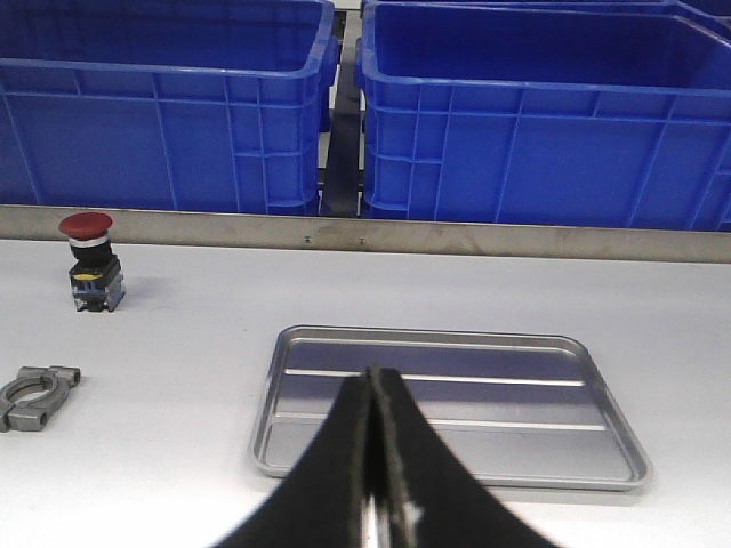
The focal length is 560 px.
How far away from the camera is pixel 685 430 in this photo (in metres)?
0.375

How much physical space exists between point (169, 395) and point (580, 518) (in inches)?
10.50

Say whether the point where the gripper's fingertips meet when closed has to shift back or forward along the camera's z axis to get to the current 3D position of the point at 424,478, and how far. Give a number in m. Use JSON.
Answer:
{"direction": "back", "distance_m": 0.041}

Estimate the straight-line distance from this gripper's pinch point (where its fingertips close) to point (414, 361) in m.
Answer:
0.314

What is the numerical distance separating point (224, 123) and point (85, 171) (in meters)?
0.155

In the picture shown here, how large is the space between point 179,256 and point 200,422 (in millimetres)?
242

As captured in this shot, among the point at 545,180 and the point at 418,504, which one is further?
the point at 545,180

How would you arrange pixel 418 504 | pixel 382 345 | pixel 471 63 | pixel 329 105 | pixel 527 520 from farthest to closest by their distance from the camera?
pixel 329 105 > pixel 471 63 > pixel 382 345 > pixel 527 520 > pixel 418 504

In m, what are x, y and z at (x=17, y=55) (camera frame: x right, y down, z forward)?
(-0.453, -0.271, 0.746)

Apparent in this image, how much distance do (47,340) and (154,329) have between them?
0.255 feet

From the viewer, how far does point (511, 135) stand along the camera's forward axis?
531 millimetres

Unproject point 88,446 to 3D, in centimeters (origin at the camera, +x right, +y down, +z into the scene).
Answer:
(-16.5, 11.2, 34.3)

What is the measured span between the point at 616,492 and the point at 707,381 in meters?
0.152

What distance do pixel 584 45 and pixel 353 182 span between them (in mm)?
391

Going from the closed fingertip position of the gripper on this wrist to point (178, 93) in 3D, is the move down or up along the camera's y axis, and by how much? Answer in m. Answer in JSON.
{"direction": "up", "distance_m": 0.184}

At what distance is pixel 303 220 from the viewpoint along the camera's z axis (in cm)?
57.8

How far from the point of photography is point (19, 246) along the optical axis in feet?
1.881

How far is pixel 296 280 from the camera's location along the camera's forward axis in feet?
1.745

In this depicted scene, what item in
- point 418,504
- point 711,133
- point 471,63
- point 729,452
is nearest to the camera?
point 418,504

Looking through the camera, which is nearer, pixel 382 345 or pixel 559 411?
pixel 559 411

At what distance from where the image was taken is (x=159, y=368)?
41.1 cm

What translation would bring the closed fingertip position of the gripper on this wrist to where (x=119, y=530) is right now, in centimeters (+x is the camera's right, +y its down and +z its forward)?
(-12.9, 10.8, 17.8)

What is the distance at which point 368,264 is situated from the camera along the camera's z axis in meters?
0.565

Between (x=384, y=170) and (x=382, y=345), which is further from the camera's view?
(x=384, y=170)

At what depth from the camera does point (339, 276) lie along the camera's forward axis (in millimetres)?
539

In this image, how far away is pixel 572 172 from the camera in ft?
1.815

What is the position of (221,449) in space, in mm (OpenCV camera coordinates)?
(-86, 115, 345)
